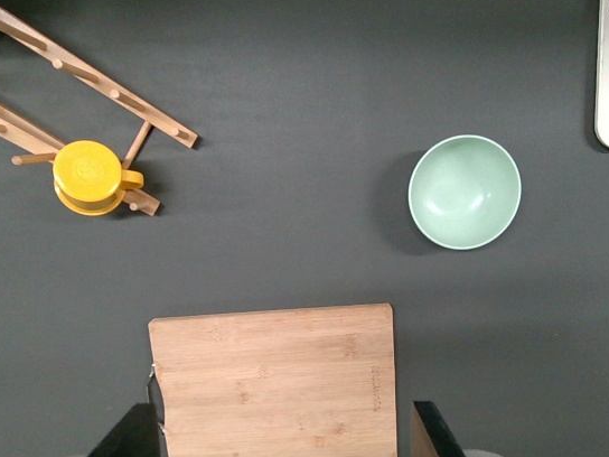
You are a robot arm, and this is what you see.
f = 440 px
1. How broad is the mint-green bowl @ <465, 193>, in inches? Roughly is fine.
About 5 in, judging by the image.
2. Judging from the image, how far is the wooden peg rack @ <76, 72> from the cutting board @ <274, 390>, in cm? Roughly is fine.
It's about 46 cm.
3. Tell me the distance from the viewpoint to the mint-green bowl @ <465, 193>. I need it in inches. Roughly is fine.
About 22 in.
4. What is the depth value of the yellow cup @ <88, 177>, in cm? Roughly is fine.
46 cm from the camera.
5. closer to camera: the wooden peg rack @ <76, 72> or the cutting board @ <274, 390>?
The wooden peg rack is closer.
